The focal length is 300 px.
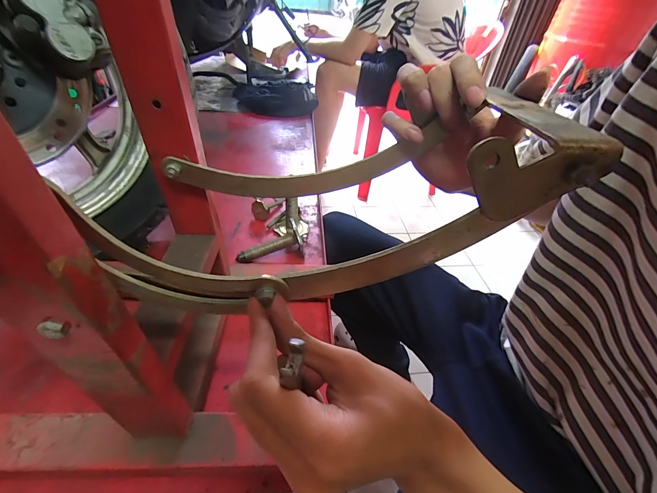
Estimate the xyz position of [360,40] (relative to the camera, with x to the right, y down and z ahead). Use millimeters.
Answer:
(115, -753, 1113)

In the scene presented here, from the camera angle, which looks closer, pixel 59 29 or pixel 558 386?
pixel 59 29

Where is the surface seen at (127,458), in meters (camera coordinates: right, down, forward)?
(-0.153, 0.161, 0.231)

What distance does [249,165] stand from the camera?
66.1 centimetres

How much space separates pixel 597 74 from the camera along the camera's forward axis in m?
1.577

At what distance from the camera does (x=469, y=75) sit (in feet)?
0.638

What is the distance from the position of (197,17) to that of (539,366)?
70.7cm

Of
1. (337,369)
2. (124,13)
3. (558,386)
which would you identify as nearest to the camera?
(337,369)

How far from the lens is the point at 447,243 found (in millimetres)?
162

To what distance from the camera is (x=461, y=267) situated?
1210 millimetres

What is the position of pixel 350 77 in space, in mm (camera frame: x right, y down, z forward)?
(93, -702, 1270)

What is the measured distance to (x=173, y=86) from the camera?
0.741 feet

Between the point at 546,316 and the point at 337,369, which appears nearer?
the point at 337,369

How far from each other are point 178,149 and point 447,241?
0.217 meters

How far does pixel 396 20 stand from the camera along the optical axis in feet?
3.673

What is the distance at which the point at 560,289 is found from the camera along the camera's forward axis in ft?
1.072

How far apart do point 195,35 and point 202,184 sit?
0.448 meters

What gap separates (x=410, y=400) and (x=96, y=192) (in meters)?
0.419

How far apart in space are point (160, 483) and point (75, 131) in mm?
354

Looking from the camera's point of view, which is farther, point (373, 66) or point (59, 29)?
point (373, 66)

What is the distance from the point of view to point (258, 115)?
35.24 inches

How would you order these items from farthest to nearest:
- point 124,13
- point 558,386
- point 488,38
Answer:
1. point 488,38
2. point 558,386
3. point 124,13

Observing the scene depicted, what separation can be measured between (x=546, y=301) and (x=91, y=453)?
44.7 centimetres
